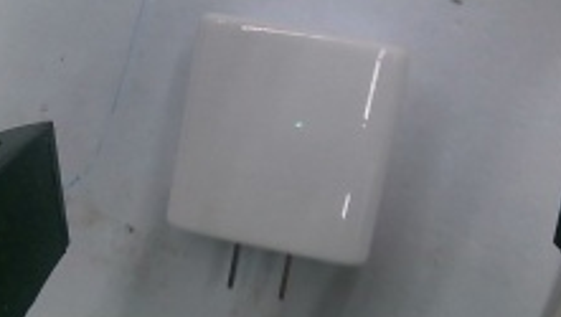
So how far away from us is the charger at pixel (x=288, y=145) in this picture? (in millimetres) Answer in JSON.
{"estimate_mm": 136}

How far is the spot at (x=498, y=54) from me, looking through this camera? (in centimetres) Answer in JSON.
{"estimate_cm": 13.6}

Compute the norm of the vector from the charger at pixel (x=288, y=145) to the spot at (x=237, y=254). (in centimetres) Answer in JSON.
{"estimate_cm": 3.2}

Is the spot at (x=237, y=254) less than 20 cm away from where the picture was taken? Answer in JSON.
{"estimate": true}

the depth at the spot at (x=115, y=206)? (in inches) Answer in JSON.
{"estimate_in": 5.8}

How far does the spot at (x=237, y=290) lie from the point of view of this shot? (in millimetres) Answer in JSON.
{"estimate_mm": 148}

